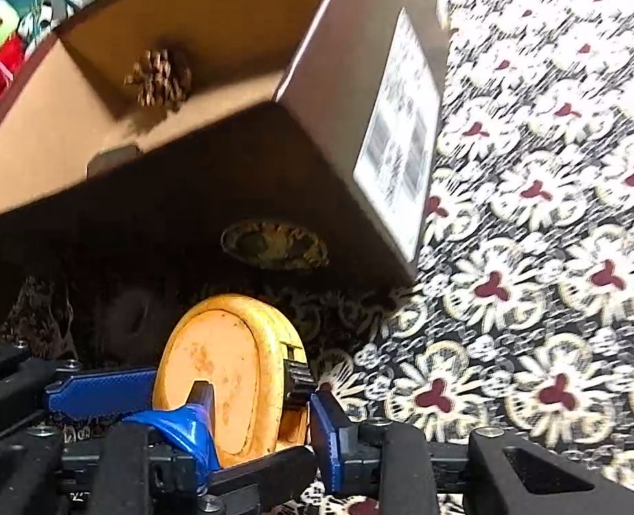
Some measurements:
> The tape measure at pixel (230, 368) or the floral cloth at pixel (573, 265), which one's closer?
The tape measure is the nearer one.
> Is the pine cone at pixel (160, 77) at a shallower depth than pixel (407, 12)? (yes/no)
no
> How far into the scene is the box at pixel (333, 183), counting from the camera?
It's about 6.4 in away.
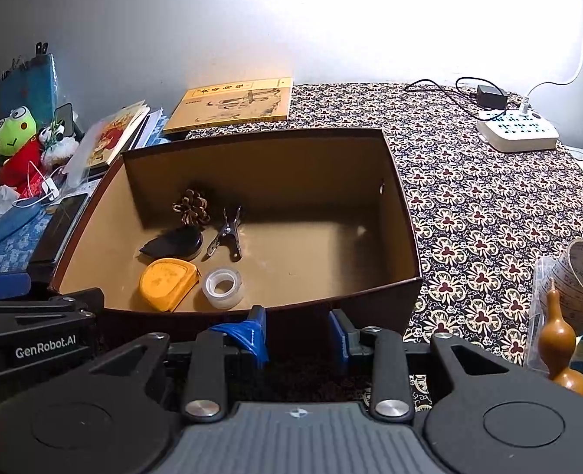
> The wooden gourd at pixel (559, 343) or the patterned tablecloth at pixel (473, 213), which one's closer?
The wooden gourd is the nearer one.
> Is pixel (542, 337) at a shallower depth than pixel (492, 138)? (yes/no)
yes
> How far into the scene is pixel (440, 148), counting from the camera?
It's about 18.8 in away.
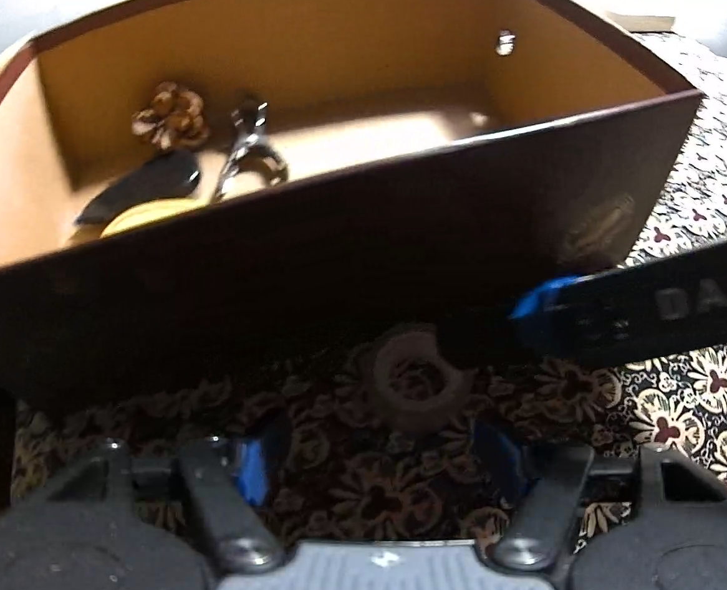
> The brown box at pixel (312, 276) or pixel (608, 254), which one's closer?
The brown box at pixel (312, 276) is the nearer one.
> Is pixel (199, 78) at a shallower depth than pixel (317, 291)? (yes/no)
no
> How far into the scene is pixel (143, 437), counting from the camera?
It's about 7.1 in away.
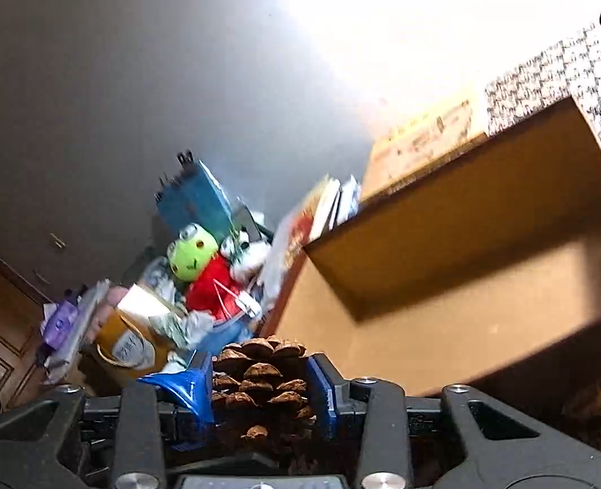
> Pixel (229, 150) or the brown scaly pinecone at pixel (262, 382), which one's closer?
The brown scaly pinecone at pixel (262, 382) is the nearer one.
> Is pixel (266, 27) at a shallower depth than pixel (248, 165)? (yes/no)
yes
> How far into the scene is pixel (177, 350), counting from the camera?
It's about 33.4 in away.
